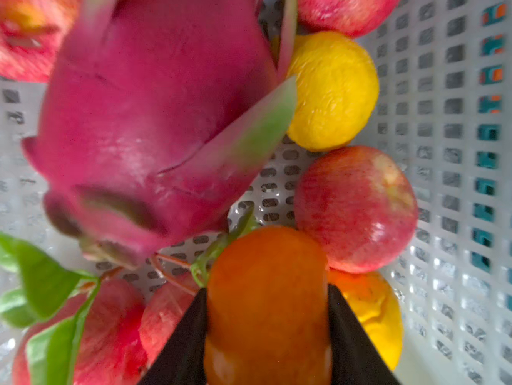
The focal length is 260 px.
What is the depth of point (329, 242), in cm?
12.0
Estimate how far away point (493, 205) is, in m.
0.105
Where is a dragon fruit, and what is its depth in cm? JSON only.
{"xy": [168, 108], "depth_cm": 7.3}
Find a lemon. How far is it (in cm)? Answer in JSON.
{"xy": [332, 67], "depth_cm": 11.2}
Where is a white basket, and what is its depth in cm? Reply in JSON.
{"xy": [476, 347], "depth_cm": 11.7}
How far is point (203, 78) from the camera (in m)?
0.077
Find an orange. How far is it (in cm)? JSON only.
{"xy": [268, 341], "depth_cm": 7.0}
